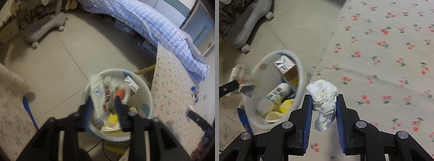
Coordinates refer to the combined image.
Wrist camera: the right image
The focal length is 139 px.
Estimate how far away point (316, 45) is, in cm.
68.8
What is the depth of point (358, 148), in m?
0.064
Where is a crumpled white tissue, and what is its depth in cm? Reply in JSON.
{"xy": [324, 96], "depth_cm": 11.8}
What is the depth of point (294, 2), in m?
0.978
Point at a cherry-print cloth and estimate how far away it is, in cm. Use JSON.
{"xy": [413, 62], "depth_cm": 16.9}
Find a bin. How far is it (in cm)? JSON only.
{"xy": [256, 71], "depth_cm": 33.1}
